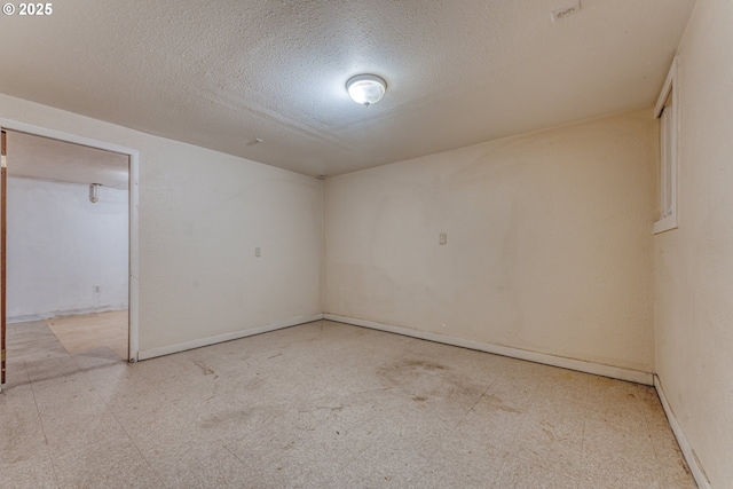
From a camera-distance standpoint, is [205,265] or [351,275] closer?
[205,265]

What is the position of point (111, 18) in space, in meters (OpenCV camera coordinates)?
(-1.36, -1.21, 1.66)

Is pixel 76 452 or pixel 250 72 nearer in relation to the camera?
pixel 76 452

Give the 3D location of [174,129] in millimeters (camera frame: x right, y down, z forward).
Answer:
(-1952, -1166, 3158)

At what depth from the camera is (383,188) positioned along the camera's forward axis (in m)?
4.46

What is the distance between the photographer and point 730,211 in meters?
1.22

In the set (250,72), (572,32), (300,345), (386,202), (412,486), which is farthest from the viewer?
(386,202)

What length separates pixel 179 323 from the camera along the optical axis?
136 inches

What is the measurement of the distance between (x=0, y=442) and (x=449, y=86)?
11.8ft

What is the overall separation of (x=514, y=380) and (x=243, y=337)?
3.17 metres

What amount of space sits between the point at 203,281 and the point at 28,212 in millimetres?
4162

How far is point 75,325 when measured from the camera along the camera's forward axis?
15.8ft

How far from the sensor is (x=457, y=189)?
372cm

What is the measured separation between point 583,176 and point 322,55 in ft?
8.45

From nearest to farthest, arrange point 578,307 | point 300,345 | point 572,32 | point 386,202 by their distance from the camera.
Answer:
point 572,32 < point 578,307 < point 300,345 < point 386,202

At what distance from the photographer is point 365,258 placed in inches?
183

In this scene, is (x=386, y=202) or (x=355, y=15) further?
(x=386, y=202)

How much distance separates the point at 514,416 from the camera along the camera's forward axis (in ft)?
6.84

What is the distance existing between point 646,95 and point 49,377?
552 cm

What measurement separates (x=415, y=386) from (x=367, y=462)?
102cm

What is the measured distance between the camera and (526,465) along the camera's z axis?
5.26 feet

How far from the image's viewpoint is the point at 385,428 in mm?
1937

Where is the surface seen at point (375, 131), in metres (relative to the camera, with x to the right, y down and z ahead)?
(0.09, -1.16, 3.19)
